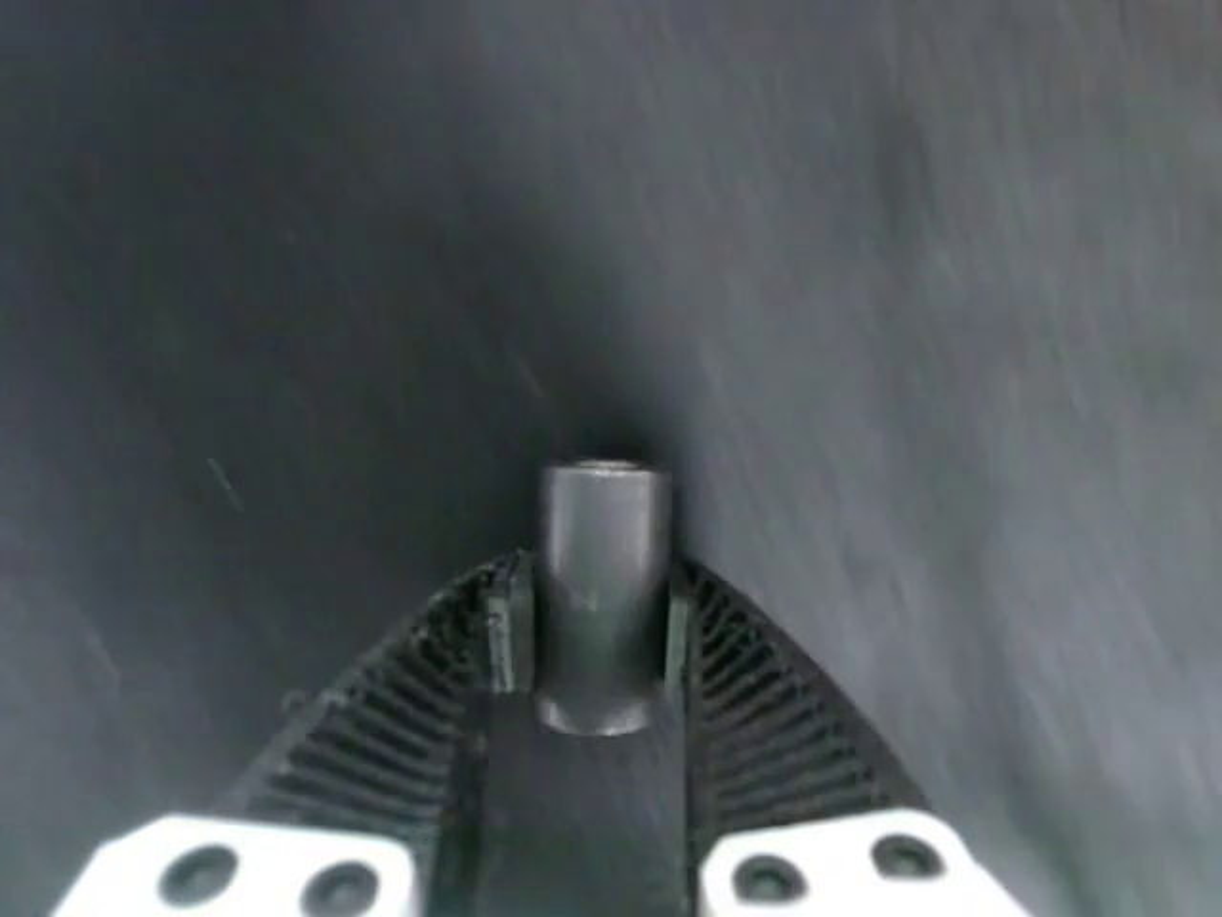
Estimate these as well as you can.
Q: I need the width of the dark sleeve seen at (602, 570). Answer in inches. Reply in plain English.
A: The dark sleeve seen at (602, 570) has a width of 0.7 inches.
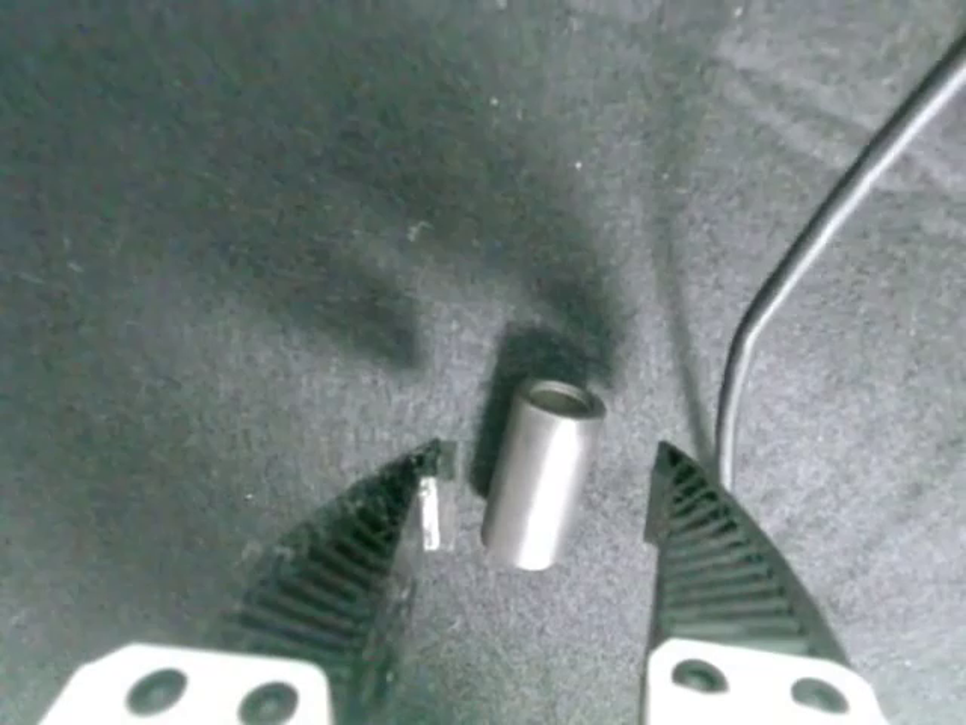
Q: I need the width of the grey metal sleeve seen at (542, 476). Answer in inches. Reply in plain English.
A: The grey metal sleeve seen at (542, 476) has a width of 0.9 inches.
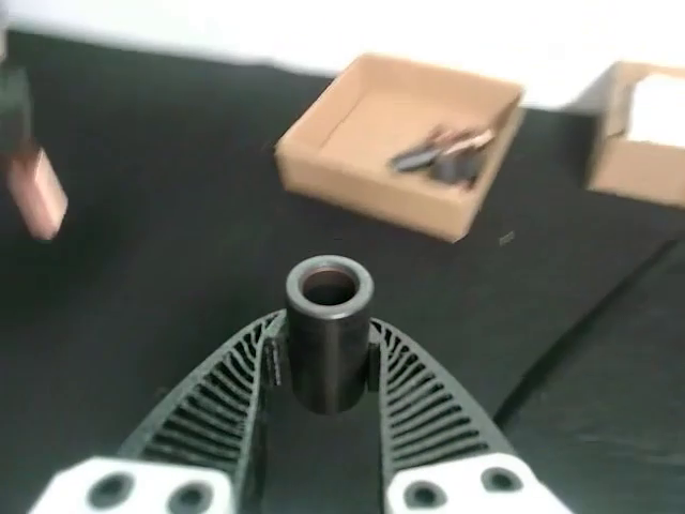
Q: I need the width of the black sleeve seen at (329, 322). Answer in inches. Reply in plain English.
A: The black sleeve seen at (329, 322) has a width of 0.7 inches.
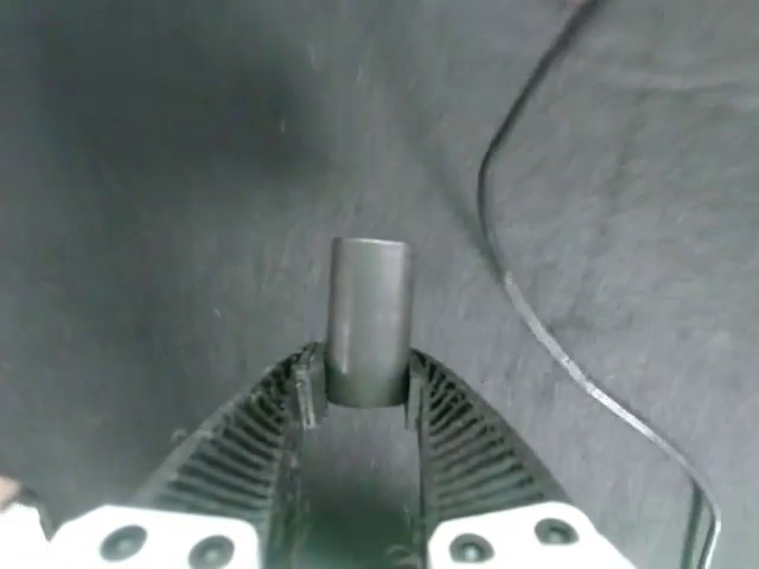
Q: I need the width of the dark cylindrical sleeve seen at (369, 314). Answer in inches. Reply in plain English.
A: The dark cylindrical sleeve seen at (369, 314) has a width of 0.7 inches.
